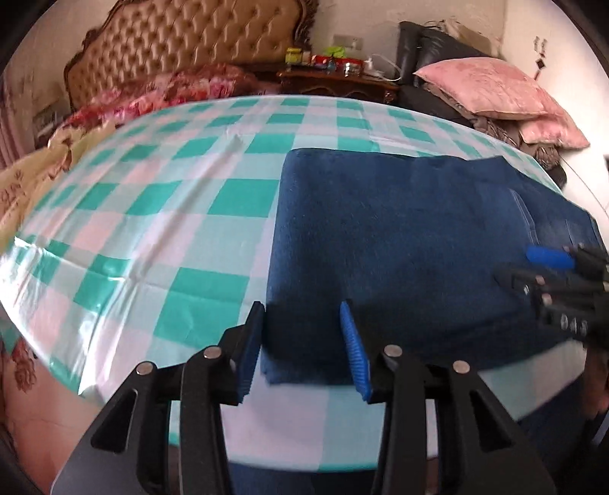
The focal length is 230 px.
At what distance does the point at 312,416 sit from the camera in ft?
0.319

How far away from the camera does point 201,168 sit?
24.2cm

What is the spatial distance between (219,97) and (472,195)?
3.118 ft

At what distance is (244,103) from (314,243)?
433 millimetres

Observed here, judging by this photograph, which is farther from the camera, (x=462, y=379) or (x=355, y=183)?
(x=355, y=183)

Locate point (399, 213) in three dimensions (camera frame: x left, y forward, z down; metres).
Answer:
(-0.076, 0.173, -0.030)

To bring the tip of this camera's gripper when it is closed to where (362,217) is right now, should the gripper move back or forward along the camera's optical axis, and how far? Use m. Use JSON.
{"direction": "forward", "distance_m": 0.038}

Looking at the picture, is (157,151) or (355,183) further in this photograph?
(157,151)

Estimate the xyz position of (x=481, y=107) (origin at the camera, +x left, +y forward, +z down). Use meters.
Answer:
(-0.588, 0.495, -0.472)

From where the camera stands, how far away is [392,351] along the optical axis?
7.5 centimetres

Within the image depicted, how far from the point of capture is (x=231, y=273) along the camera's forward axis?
0.153m

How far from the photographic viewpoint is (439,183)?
19.8 cm

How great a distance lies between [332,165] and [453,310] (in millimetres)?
156

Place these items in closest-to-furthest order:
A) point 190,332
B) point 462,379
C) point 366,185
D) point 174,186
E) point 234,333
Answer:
point 462,379, point 234,333, point 190,332, point 366,185, point 174,186

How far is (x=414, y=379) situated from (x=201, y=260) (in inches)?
5.99

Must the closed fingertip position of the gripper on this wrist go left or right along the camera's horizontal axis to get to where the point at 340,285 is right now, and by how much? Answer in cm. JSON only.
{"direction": "right", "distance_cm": 2.2}

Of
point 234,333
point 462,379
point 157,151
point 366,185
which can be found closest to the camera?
point 462,379

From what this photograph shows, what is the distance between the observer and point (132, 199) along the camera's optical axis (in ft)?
0.693

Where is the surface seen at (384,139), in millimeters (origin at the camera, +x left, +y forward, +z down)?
(-118, 301, -161)

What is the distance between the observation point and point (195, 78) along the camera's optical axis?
28.90 inches

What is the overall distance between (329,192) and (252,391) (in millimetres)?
150

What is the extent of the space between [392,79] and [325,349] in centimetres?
134.3

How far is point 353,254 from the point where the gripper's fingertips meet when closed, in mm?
49

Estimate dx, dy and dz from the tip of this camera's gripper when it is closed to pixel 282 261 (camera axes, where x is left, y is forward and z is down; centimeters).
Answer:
(1.2, 1.3, -2.8)

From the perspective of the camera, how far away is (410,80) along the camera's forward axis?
0.885 meters

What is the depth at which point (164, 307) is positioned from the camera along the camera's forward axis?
5.29 inches

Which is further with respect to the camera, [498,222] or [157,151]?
[157,151]
